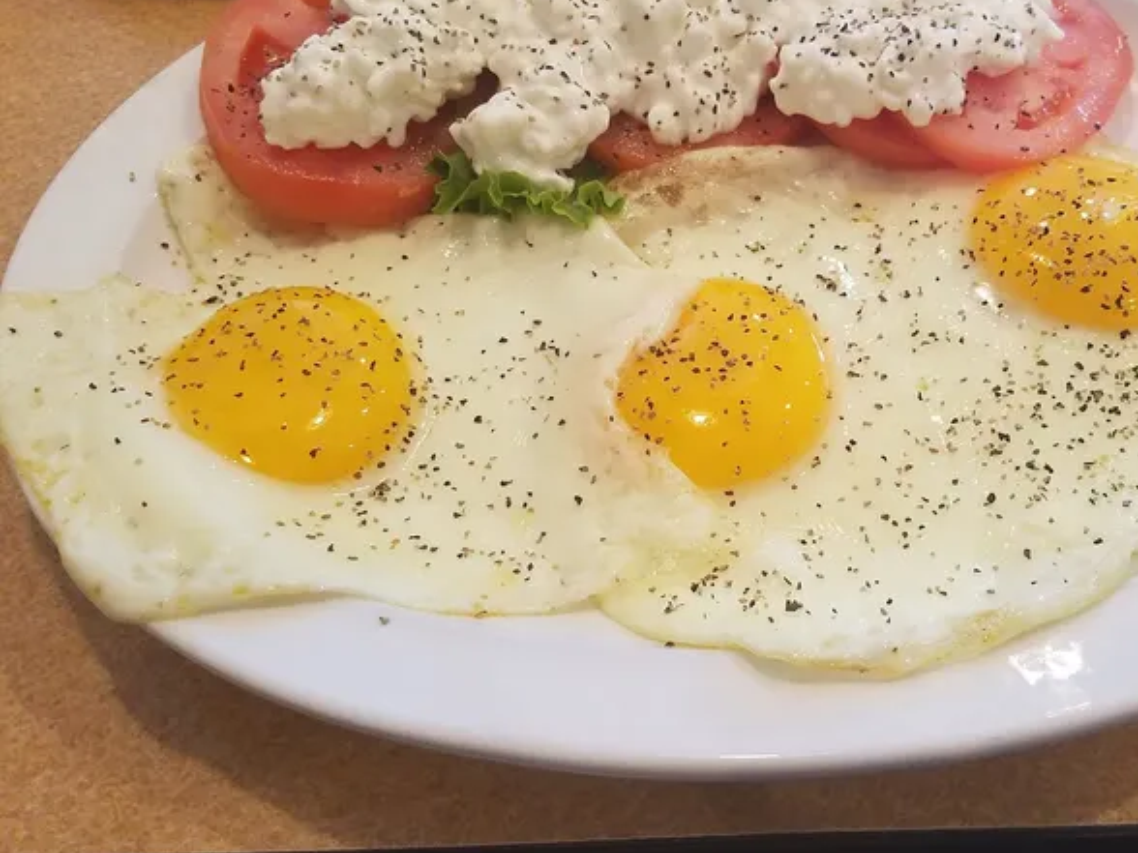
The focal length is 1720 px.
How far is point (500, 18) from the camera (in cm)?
34.4
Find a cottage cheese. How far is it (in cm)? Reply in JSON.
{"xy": [651, 26], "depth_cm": 33.9}
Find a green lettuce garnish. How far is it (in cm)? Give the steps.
Location: (519, 192)
Opposite edges: (436, 184), (622, 202)
Size in pixels = √((622 - 436)² + (202 - 184)²) = 187 px
Actual size ≈ 3.6 cm
Depth = focal length · actual size / size in pixels = 1720 · 3.6 / 187 = 33.1 cm
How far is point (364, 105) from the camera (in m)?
0.332
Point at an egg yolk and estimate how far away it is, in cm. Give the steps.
Location: (293, 383)
Opposite edges: (161, 374), (415, 395)
Size in pixels = √((415 - 161)² + (395 - 374)²) = 255 px
Actual size ≈ 4.5 cm
Depth = focal length · actual size / size in pixels = 1720 · 4.5 / 255 = 30.4 cm
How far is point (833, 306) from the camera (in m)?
0.333
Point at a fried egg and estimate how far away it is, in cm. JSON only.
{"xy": [957, 393], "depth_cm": 31.7}
